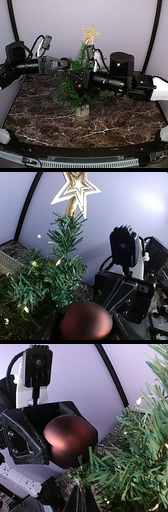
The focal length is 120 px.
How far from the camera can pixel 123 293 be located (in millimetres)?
148

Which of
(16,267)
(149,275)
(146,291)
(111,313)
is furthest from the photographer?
(16,267)

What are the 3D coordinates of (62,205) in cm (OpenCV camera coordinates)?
(-14.2, -33.1, 72.6)

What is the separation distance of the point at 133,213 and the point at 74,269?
2.137 ft

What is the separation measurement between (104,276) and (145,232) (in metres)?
0.635

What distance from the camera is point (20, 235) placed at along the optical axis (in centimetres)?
87.1

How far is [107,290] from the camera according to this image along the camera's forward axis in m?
0.159

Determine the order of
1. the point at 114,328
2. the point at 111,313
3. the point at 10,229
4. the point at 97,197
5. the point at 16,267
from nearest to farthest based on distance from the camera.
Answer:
the point at 114,328
the point at 111,313
the point at 16,267
the point at 97,197
the point at 10,229

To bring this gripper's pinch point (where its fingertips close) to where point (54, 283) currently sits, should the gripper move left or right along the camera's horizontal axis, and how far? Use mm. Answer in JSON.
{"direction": "left", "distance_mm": 35}

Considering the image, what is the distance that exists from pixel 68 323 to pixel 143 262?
0.494 ft

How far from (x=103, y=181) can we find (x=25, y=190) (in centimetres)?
51.2

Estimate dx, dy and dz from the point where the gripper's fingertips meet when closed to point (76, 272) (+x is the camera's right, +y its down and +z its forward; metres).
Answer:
(-0.011, -0.033, 0.069)

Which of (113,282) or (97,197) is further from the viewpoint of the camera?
(97,197)

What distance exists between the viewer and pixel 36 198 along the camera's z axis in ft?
2.414

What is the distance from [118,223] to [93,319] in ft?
2.308

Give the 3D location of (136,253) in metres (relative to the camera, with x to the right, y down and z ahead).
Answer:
(0.067, -0.003, 0.146)

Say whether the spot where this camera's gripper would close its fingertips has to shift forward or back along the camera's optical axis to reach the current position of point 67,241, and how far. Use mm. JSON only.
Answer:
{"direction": "forward", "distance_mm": 34}

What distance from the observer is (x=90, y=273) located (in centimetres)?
86.8

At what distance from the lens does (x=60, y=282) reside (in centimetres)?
13.9

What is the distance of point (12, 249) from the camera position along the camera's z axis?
727 millimetres

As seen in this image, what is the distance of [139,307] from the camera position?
0.165 m

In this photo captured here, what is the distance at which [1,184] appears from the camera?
1.440 ft

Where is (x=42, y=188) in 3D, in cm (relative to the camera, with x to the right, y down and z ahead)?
(-28.1, -46.3, 70.4)

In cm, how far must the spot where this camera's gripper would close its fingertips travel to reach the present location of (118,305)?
6.3

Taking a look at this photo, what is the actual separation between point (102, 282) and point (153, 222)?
2.163 feet

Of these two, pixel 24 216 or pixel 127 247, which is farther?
pixel 24 216

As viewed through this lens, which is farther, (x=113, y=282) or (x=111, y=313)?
(x=113, y=282)
